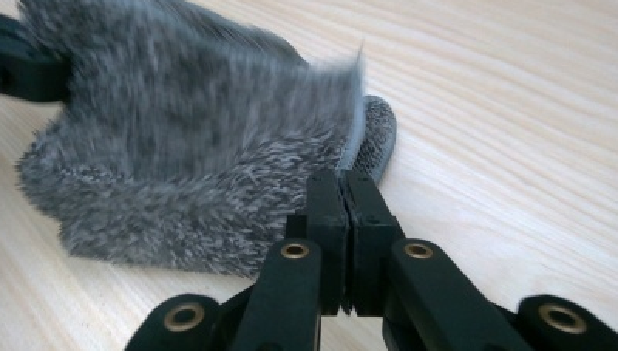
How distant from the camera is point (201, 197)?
161 mm

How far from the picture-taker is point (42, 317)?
160 millimetres

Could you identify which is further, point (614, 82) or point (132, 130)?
point (614, 82)

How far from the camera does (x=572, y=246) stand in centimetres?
15.0

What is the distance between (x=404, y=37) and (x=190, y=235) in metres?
0.176

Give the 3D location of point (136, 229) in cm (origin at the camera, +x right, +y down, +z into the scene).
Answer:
(-8.3, 2.6, 16.1)

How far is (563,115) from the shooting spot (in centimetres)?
18.0

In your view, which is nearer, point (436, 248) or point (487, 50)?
point (436, 248)

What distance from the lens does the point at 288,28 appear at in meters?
0.230

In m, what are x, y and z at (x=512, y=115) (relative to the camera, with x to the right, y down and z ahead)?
(0.111, -0.033, 0.183)

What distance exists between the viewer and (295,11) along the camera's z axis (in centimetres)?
23.7

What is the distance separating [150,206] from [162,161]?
0.074 ft

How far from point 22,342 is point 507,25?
0.318 meters

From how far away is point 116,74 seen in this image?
133 mm

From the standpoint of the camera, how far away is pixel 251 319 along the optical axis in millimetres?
52

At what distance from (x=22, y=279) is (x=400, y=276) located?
0.197 meters

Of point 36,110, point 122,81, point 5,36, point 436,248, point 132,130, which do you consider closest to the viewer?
point 436,248

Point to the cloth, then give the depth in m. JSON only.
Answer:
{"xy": [190, 144], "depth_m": 0.163}
